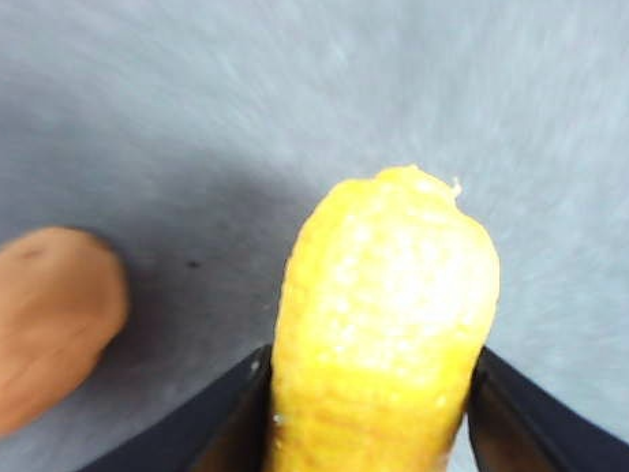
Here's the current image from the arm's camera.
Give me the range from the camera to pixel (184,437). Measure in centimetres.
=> Roughly 9.3 centimetres from the viewpoint.
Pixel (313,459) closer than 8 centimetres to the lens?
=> No.
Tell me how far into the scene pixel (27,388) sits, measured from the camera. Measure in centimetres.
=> About 24.0 centimetres.
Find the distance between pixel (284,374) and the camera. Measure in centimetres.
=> Depth: 10.6 centimetres.
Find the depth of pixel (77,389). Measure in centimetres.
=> Pixel (77,389) sits about 28.2 centimetres away.
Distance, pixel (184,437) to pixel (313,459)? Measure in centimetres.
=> approx 2.2 centimetres
